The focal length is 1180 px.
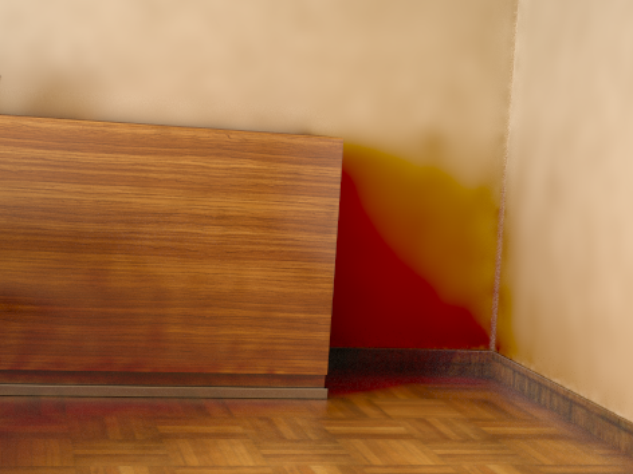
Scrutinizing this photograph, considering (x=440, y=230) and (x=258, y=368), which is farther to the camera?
(x=440, y=230)

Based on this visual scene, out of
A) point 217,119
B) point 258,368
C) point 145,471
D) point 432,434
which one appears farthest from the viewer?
point 217,119

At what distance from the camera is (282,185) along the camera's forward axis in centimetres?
398

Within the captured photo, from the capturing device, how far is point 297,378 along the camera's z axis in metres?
4.10

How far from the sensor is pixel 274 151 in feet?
13.0

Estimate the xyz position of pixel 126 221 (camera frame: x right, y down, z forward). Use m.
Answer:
(-0.62, -0.05, 3.87)

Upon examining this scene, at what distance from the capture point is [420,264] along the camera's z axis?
15.1 ft

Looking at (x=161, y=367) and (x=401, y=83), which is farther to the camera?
(x=401, y=83)

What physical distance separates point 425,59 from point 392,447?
5.35 feet

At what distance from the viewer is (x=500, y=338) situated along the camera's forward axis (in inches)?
183

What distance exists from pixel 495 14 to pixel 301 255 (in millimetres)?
1312

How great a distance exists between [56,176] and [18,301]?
0.42 metres

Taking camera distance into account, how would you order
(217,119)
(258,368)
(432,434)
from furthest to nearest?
1. (217,119)
2. (258,368)
3. (432,434)

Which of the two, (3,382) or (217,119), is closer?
(3,382)

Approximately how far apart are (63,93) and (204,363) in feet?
3.60

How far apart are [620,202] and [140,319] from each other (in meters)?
1.60

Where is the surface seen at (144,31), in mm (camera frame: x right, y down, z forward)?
(-624, -746, 4245)

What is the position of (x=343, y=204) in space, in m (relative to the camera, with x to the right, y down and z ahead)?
(0.10, -0.13, 4.50)

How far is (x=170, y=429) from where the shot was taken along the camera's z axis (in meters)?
3.59

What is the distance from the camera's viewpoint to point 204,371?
3.98m

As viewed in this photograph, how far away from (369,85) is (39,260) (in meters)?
1.43

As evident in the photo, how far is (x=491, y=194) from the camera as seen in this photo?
15.2ft

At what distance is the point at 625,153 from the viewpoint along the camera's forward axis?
12.3 feet
